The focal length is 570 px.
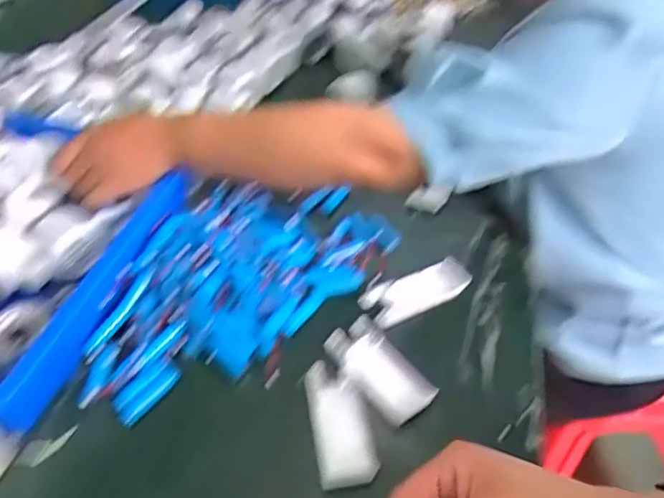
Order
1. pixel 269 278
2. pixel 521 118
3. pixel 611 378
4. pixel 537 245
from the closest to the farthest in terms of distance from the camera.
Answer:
pixel 521 118 → pixel 269 278 → pixel 537 245 → pixel 611 378

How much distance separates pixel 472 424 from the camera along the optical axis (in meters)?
0.48

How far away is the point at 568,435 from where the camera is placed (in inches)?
36.62

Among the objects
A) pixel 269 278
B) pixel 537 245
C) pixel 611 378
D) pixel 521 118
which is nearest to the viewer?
pixel 521 118

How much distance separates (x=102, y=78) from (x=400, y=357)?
0.63 metres

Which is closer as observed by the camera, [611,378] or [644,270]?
[644,270]

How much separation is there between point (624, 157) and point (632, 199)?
0.204ft

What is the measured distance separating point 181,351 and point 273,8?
29.41 inches

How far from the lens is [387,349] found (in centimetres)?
52.6

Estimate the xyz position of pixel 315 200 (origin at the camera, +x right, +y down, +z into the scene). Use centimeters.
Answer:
(-1.9, -5.4, 64.1)

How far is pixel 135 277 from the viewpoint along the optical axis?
55.7 cm

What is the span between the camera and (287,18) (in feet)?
3.50

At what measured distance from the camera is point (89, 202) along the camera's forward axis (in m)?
0.60

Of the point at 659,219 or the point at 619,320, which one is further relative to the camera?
the point at 619,320

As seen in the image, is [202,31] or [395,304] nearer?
[395,304]

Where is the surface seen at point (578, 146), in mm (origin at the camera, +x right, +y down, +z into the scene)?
(221, -92, 513)

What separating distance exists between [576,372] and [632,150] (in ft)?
1.04

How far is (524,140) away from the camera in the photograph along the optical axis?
1.648ft

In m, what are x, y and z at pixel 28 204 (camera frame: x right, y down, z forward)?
(-0.313, -0.045, 0.588)

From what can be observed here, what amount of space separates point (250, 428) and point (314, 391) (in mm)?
67

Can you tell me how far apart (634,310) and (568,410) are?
0.19m

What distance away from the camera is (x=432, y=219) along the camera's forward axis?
2.281 feet

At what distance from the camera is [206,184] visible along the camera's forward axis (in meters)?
0.62
